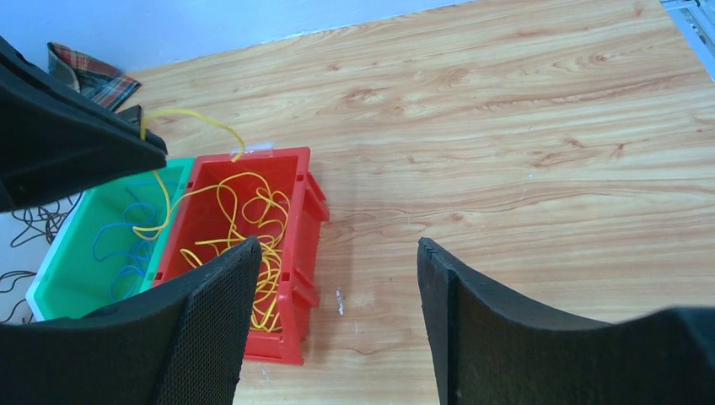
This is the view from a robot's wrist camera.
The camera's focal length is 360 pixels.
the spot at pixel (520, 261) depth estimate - 31 centimetres
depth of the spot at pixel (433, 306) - 12 centimetres
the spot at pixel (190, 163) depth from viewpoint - 36 centimetres
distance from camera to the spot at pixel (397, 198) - 37 centimetres
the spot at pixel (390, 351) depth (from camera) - 30 centimetres
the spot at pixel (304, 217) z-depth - 32 centimetres
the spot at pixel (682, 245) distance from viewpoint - 29 centimetres
